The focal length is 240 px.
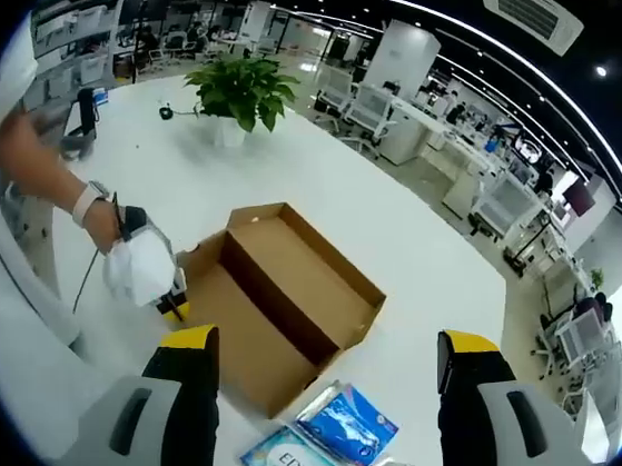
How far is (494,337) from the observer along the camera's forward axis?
524mm

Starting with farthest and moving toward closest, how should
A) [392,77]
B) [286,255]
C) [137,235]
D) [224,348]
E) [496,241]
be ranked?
[392,77]
[496,241]
[286,255]
[224,348]
[137,235]

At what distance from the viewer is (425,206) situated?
2.948ft

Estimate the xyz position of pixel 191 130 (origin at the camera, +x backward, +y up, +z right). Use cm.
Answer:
(-76.7, 39.4, -46.8)

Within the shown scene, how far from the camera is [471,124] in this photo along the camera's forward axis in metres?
4.008

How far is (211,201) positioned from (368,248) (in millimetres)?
435

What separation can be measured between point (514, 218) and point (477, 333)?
5.839 ft

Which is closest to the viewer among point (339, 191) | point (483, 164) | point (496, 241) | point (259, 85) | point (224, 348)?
point (224, 348)

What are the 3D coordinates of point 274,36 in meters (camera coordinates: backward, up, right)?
(-4.842, 5.563, -1.114)

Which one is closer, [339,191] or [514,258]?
[339,191]

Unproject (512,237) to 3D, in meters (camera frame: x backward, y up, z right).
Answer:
(-2.570, -0.094, 3.028)

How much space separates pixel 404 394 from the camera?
36.9 centimetres

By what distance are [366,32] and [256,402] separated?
663.8 cm

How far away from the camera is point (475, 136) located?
3.820 meters

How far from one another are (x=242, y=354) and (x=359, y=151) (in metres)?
2.969

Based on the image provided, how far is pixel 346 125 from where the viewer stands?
315.2 centimetres

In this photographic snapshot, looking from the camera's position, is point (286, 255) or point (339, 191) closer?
point (286, 255)

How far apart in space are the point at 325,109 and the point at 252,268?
3.629m

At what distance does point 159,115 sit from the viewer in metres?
0.793

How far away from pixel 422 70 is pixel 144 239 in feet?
19.051

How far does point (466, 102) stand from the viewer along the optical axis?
4077 millimetres

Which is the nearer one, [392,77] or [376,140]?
[376,140]

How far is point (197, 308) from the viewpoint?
0.379 meters
